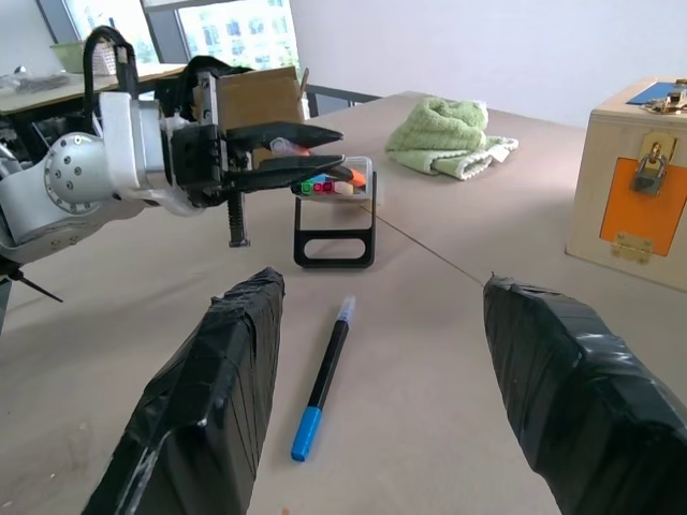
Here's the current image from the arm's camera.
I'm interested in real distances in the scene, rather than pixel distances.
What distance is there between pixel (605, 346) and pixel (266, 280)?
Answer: 6.7 centimeters
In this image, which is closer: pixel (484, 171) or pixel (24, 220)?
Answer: pixel (24, 220)
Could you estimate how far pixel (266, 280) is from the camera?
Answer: 9.7 centimeters
